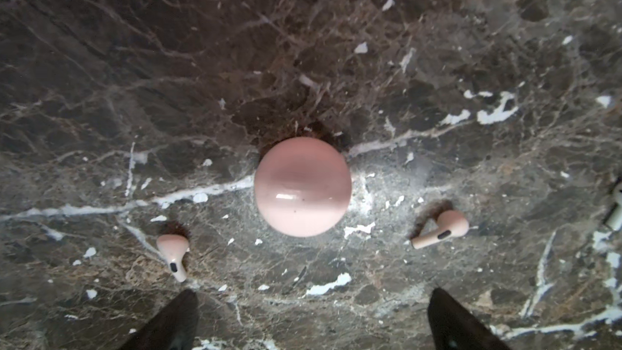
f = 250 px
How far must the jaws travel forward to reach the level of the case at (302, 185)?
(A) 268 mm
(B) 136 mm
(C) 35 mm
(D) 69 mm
(C)
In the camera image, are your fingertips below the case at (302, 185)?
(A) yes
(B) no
(A)
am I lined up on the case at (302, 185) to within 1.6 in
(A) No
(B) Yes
(B)
